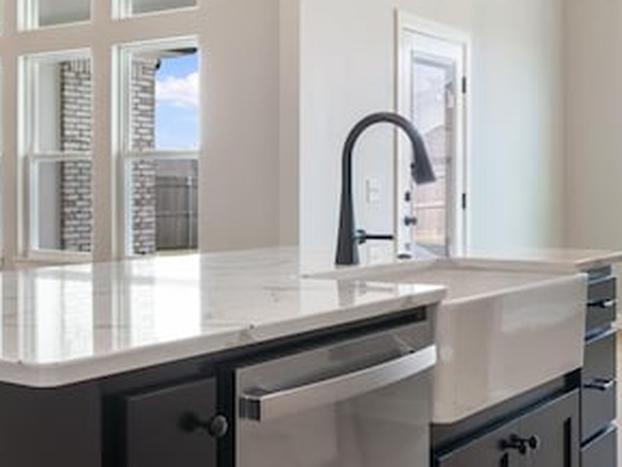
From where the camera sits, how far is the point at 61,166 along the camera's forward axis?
6592 mm

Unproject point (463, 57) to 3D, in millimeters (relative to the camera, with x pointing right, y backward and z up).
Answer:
(1030, -6146, 1190)

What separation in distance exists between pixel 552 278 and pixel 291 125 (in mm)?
2582

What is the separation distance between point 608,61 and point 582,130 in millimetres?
591

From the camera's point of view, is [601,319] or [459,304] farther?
[601,319]

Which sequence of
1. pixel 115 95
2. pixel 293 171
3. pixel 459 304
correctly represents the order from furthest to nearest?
1. pixel 115 95
2. pixel 293 171
3. pixel 459 304

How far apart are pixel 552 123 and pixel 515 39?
3.02 feet

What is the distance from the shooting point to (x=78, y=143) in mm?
6573

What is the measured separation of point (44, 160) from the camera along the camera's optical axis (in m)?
6.60

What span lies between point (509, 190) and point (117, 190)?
2.82 metres

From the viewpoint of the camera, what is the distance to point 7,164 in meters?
6.62

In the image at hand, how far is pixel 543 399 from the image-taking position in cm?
239

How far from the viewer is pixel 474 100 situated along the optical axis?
627 centimetres

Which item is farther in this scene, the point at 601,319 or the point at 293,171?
the point at 293,171

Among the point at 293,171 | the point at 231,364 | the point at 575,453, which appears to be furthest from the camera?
the point at 293,171

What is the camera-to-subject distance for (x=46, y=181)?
21.7 feet

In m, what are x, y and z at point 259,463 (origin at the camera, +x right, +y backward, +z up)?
(-0.08, -1.48, -0.36)

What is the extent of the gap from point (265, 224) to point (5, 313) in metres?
3.73

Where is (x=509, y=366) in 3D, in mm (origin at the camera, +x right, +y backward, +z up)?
(454, -2119, -304)

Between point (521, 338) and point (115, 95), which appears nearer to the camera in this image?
point (521, 338)

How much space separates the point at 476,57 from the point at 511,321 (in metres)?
4.46

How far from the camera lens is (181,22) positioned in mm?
5626

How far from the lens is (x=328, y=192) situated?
508 centimetres
